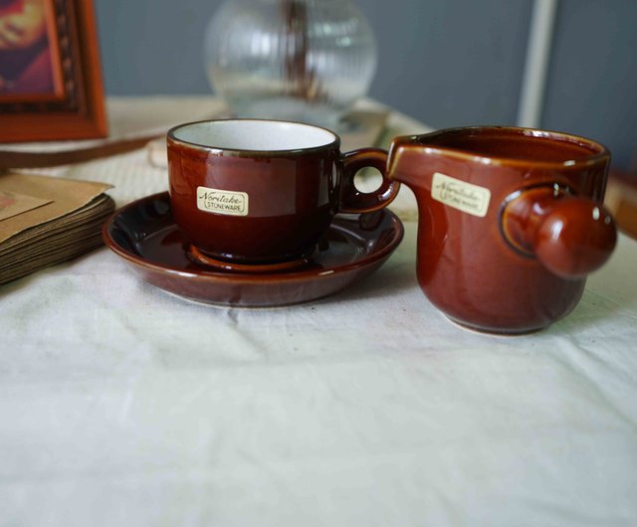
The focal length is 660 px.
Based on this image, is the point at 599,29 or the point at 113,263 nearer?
the point at 113,263

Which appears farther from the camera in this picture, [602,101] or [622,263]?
[602,101]

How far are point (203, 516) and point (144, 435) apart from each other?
54 millimetres

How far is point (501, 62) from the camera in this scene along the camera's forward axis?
5.02 feet

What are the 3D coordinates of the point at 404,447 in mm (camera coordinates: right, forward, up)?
(37, 279, -79)

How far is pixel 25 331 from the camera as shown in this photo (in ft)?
1.18

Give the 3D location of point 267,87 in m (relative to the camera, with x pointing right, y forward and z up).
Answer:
(-0.06, 0.76, 0.21)

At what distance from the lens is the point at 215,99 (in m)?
1.06

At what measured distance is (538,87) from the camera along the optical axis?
153 centimetres

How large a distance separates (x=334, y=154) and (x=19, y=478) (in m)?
0.24

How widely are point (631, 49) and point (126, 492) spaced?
1.65 meters

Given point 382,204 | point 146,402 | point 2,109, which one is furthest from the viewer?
point 2,109

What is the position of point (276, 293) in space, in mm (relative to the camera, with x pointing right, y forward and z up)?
(-24, 369, -17)

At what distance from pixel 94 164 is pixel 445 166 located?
1.52ft

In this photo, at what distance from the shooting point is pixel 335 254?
0.45 meters

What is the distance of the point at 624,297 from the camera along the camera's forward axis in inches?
16.7

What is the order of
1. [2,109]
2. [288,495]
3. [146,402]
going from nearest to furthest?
1. [288,495]
2. [146,402]
3. [2,109]

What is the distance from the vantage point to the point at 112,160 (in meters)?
0.70

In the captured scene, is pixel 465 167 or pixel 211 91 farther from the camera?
pixel 211 91

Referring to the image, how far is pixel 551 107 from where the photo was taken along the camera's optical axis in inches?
62.6

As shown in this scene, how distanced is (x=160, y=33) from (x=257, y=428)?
4.13 feet

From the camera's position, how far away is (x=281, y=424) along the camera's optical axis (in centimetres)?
29

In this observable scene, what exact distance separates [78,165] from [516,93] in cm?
120
